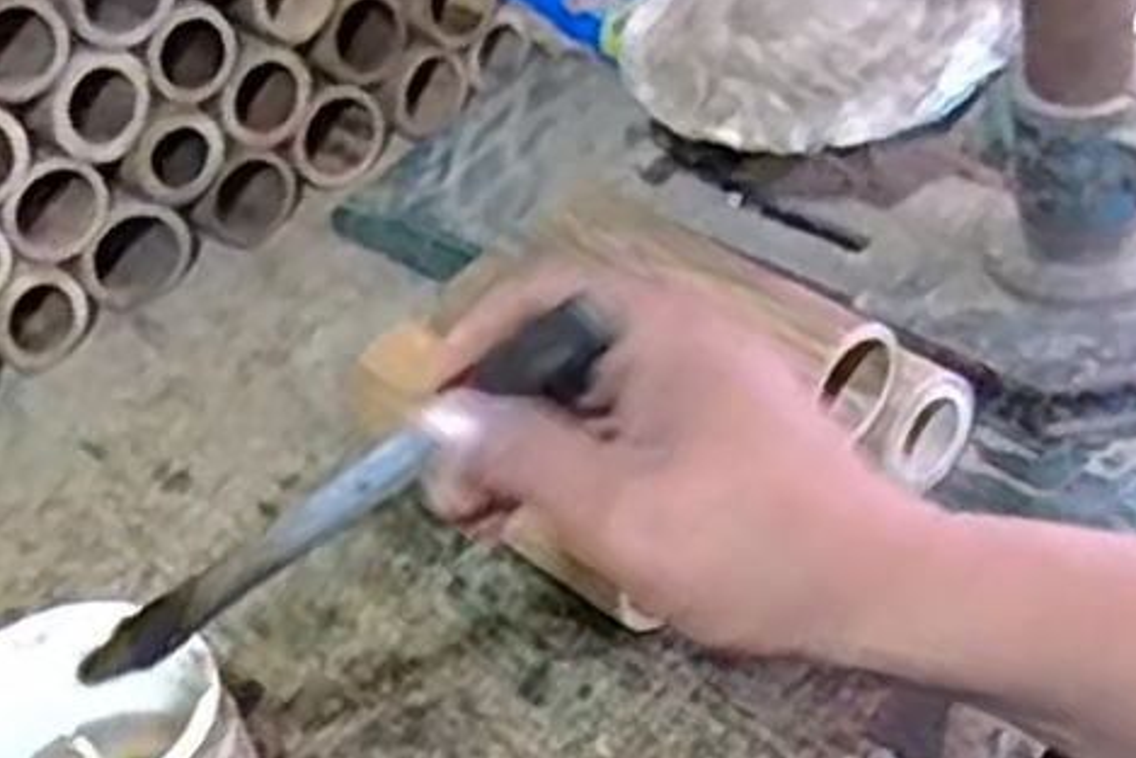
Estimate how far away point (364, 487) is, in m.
0.461
